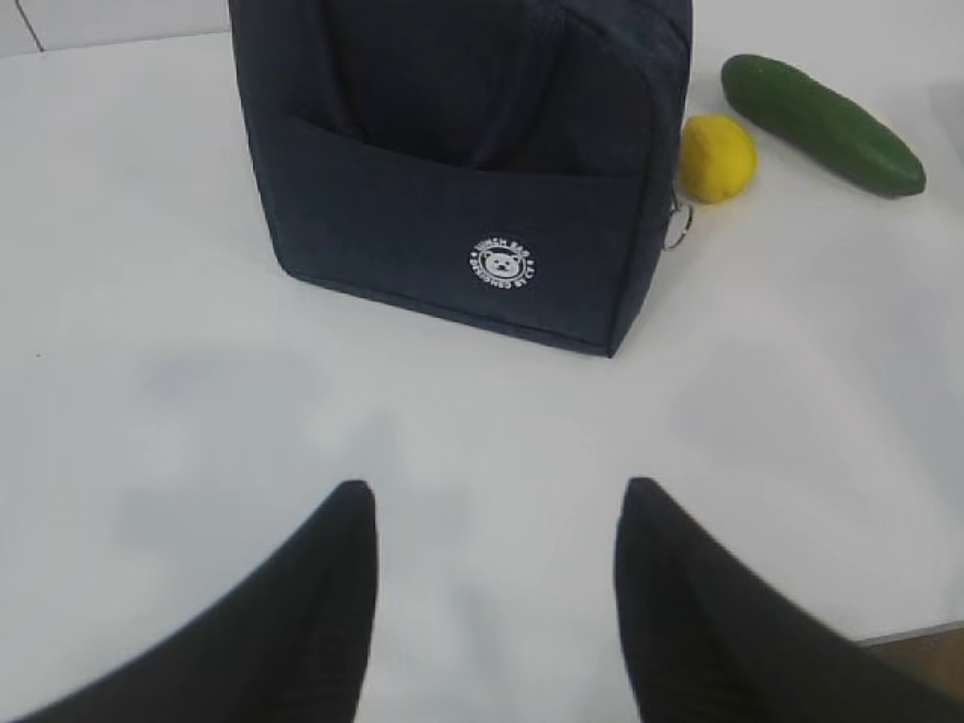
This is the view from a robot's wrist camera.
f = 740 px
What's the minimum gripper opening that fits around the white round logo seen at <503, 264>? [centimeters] about 3.5 cm
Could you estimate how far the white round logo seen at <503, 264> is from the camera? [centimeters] about 39.1 cm
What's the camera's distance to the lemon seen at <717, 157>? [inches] about 19.1 in
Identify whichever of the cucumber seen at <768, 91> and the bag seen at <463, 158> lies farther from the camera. the cucumber
